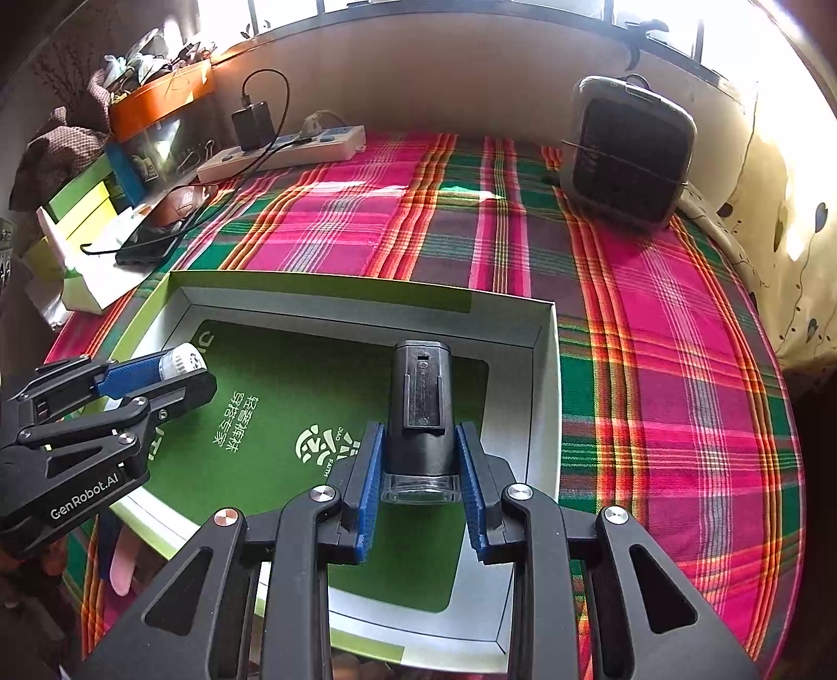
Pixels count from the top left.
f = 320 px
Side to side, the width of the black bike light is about 0.024 m.
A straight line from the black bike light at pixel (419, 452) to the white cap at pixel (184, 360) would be 0.129 m long.
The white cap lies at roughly 0.136 m from the camera.
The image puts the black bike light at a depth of 0.107 m.
